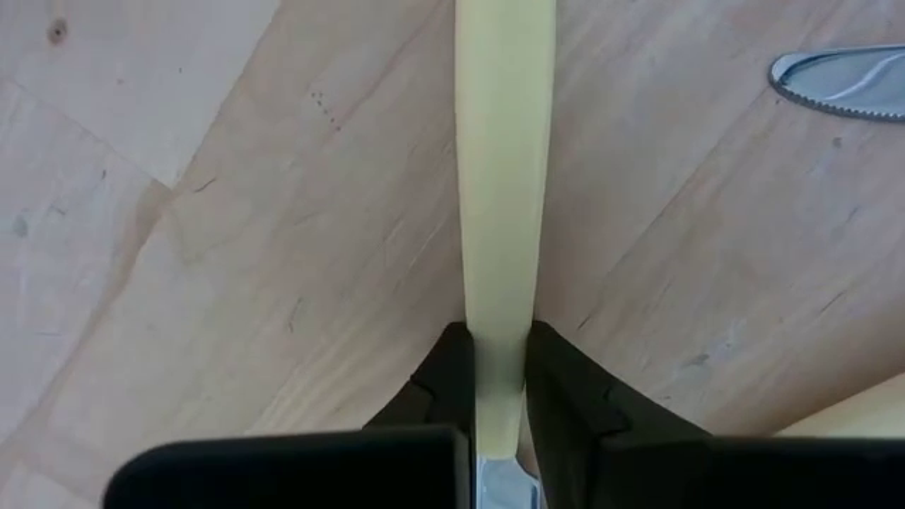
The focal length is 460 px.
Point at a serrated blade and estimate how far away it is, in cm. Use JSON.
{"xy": [846, 82], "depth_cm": 8.0}
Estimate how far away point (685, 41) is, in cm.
8.1
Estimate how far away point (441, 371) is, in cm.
7.9
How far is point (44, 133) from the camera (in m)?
0.094
